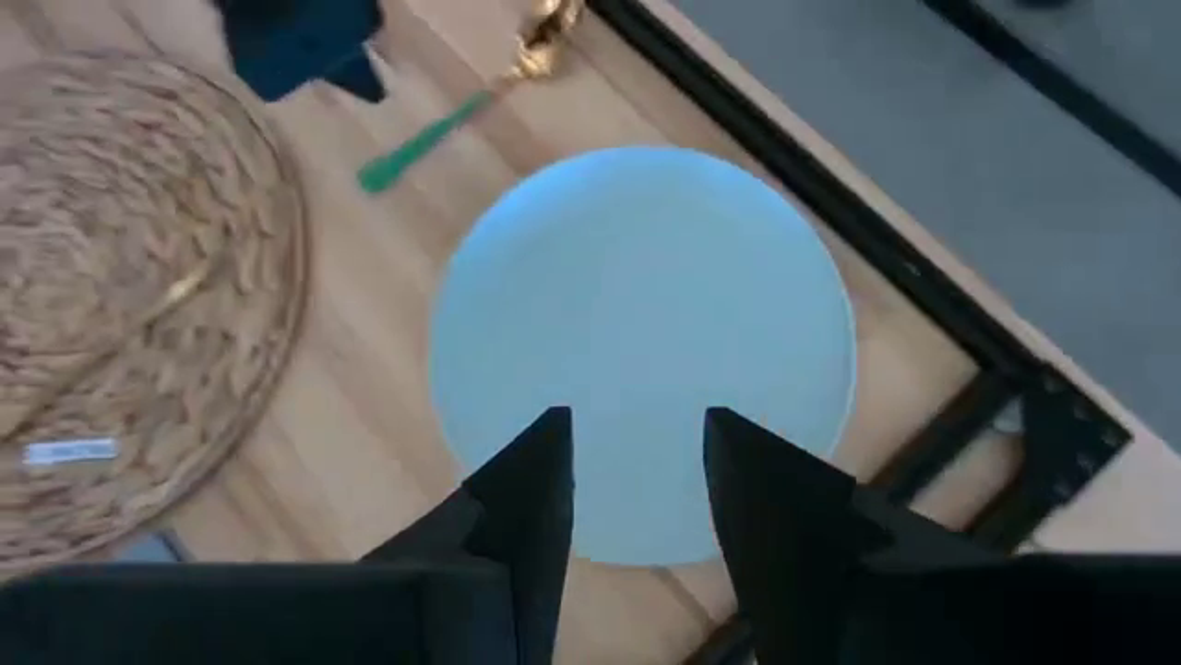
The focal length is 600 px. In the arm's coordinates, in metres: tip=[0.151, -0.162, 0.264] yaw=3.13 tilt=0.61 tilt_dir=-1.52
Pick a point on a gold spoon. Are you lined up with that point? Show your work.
Gold spoon: at (550, 43)
Spot straight below the gripper: (620, 471)
Offset right in the picture ~ -0.048 m
Offset up in the picture ~ 0.305 m
Picture right, in the arm's axes = (cos(yaw), sin(yaw)) = (cos(3.13), sin(3.13)) = (-1.000, 0.012)
Picture up, in the arm's axes = (-sin(yaw), cos(yaw)) = (-0.012, -1.000)
Move = offset right * picture right + offset up * picture up = -0.048 * (-1.000, 0.012) + 0.305 * (-0.012, -1.000) = (0.044, -0.306) m
Goal = tip + move = (0.151, -0.162) + (0.044, -0.306) = (0.195, -0.468) m
Length of the move = sqrt(0.044**2 + (-0.306)**2) = 0.309 m
Lined up (within 0.02 m)? 0.309 >= 0.02, so no
